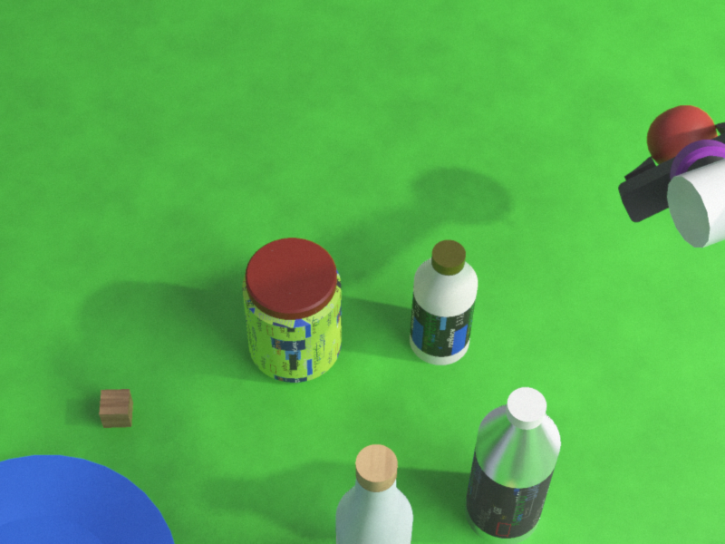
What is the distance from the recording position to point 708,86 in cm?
148.1

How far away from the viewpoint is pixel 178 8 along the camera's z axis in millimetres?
1541

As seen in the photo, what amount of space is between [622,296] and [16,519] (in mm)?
613

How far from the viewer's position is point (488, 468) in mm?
1072

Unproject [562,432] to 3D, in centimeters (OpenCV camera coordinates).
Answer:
(18.5, 14.9, 123.4)

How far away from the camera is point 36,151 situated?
141.8 centimetres

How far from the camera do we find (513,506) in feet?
3.62

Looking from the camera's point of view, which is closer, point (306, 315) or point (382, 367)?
point (306, 315)

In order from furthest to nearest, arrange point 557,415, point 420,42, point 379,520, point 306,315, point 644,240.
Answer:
point 420,42, point 644,240, point 557,415, point 306,315, point 379,520

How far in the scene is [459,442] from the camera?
122.8 cm

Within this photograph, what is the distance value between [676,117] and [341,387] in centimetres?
39.6

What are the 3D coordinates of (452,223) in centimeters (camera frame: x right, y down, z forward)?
(9.3, -5.0, 137.0)

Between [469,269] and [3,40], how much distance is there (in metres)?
0.65

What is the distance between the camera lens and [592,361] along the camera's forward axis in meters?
1.28

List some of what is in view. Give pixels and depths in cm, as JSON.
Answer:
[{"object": "bottle", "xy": [512, 469], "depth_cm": 105.6}, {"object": "jar", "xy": [293, 309], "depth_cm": 116.2}]

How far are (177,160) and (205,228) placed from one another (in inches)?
3.74

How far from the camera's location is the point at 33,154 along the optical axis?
4.645 feet

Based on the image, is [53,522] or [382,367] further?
[382,367]
